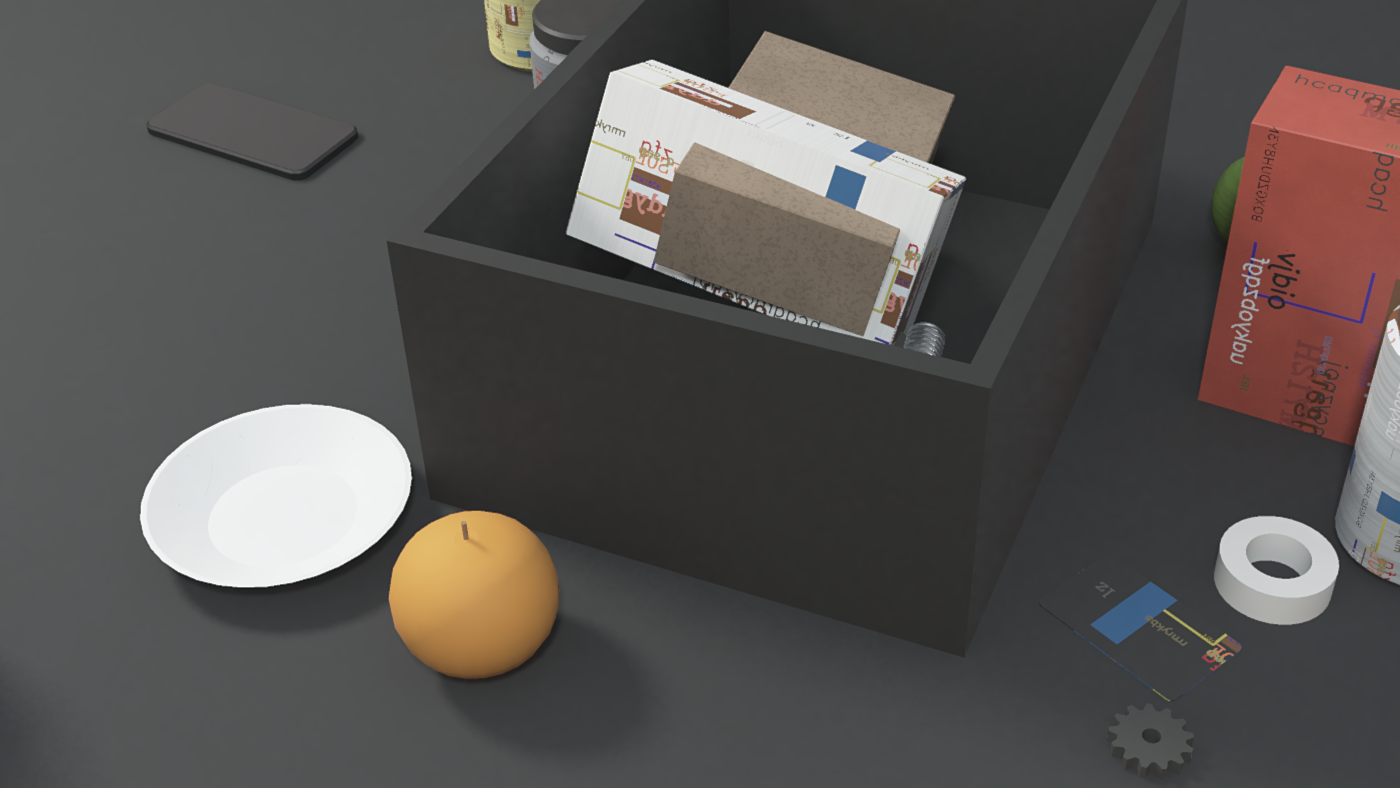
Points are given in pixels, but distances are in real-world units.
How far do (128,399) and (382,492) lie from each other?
0.625 ft

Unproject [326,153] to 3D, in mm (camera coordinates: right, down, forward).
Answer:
(-255, -164, 1238)

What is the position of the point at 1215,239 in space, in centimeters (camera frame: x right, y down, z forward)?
(32.6, -9.8, 114.4)

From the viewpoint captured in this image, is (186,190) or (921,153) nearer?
(921,153)

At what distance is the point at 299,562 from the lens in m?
0.94

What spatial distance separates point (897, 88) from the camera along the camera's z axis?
1013 millimetres

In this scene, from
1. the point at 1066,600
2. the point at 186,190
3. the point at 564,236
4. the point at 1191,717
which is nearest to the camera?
the point at 1191,717

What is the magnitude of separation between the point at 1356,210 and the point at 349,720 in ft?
1.82

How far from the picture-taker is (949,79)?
1142mm

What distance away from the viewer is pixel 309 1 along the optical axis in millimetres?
1426

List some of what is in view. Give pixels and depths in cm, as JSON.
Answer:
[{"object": "box", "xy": [1310, 257], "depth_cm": 93.5}, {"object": "plate", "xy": [275, 495], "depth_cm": 97.9}]

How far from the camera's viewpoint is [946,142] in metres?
1.17

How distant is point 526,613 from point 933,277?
394mm

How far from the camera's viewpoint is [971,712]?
0.85m

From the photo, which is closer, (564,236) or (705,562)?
(705,562)

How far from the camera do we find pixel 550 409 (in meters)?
0.90

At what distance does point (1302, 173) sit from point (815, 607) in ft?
1.07

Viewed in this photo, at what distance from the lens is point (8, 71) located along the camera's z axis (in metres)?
1.35
